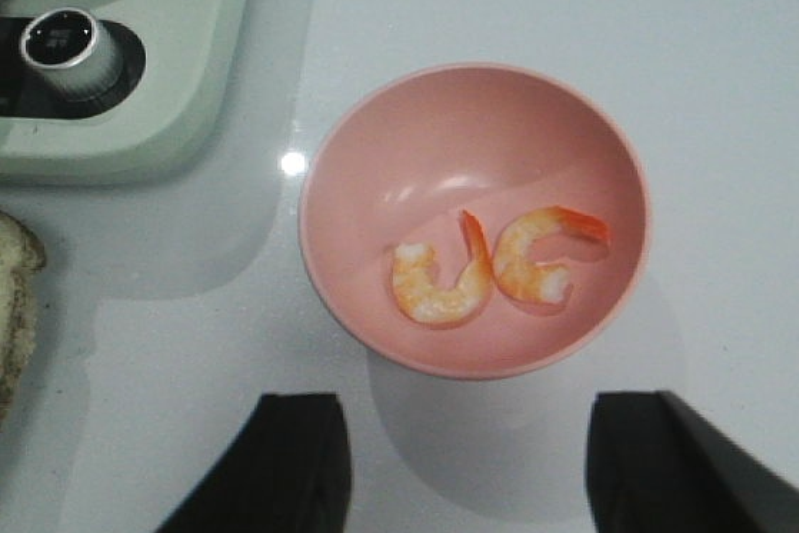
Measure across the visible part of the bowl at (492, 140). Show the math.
Real span ≈ 13.6 cm
Edges: (299, 221), (649, 221)
Span in pixels = 649 - 299 = 350 px
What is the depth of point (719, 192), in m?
0.340
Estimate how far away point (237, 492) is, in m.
0.087
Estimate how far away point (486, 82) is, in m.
0.303
